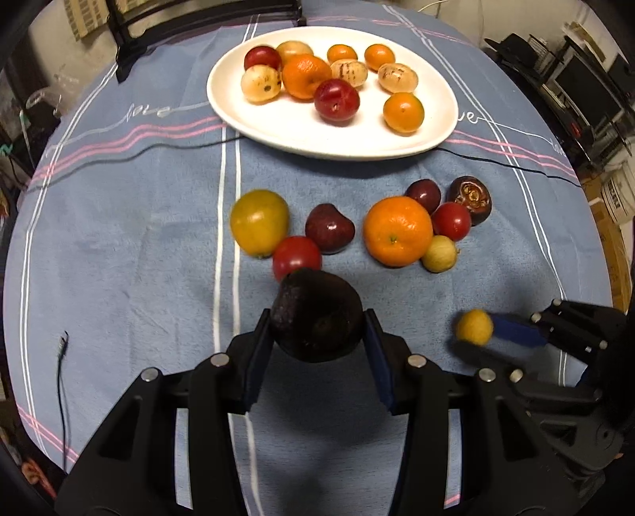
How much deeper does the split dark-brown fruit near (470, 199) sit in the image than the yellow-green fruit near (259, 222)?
Approximately 1.2 inches
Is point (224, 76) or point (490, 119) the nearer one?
Point (224, 76)
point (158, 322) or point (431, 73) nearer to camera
Point (158, 322)
